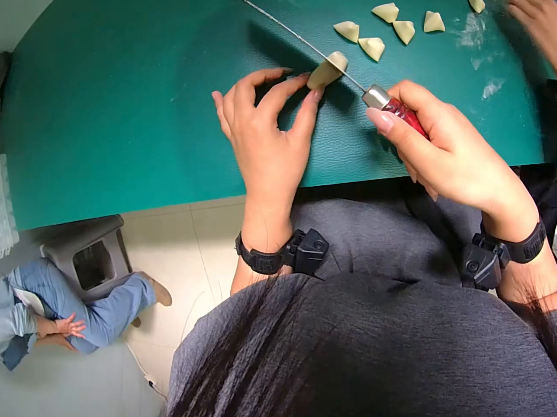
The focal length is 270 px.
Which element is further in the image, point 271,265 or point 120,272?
point 120,272

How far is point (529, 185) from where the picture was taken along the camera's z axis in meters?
0.354

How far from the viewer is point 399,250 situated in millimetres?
302

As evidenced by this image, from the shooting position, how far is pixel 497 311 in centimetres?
15.5

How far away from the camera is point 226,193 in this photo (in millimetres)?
310

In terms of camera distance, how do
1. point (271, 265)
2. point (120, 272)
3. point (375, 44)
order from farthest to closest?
point (120, 272), point (271, 265), point (375, 44)

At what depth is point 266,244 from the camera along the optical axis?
28.9 cm

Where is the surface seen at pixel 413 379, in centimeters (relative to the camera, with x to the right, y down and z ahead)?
(8.8, 12.3, 14.1)

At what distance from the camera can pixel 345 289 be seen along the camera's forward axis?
0.743 feet

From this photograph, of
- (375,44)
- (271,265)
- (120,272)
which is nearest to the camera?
(375,44)

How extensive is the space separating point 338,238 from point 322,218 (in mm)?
42

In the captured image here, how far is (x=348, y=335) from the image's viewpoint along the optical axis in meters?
0.184

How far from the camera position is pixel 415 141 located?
166 millimetres

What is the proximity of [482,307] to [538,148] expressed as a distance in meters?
0.242

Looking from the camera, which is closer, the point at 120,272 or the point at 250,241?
the point at 250,241

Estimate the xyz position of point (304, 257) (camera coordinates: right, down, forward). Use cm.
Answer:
(2.9, 5.5, 29.7)

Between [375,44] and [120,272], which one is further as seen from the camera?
[120,272]

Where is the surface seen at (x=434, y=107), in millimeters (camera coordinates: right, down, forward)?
(110, -75, 159)

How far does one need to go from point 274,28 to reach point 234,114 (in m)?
0.124

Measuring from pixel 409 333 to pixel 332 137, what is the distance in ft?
0.689

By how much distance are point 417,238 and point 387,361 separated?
0.622 ft

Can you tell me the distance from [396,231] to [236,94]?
0.250m

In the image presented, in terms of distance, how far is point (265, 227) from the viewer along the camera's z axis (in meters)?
0.280
